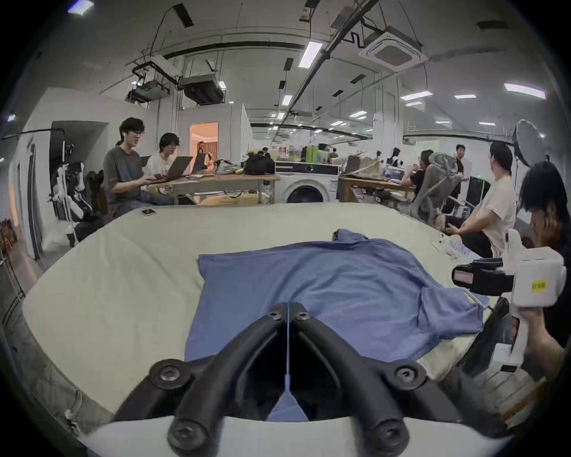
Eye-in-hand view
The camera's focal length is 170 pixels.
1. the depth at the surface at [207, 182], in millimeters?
1167
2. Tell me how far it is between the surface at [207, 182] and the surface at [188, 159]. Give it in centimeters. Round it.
29
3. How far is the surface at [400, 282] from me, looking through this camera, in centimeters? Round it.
37
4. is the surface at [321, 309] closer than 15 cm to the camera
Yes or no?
No.
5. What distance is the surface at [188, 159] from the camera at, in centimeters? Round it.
116
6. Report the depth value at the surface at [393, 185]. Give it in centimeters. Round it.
153
